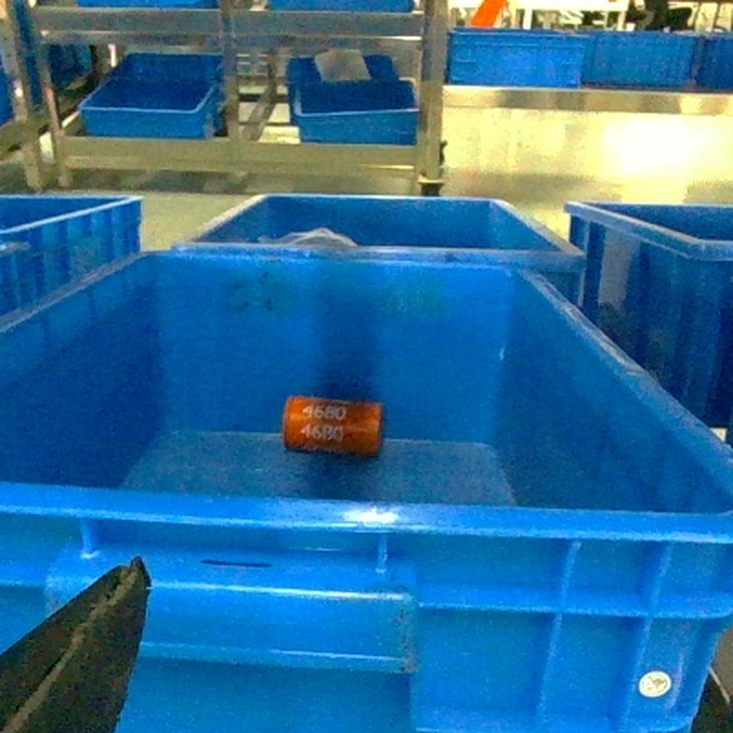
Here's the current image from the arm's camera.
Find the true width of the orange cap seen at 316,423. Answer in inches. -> Around 1.6 inches
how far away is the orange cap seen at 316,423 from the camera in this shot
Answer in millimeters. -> Around 593 millimeters
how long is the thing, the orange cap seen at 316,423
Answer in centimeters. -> Around 8.0 centimeters
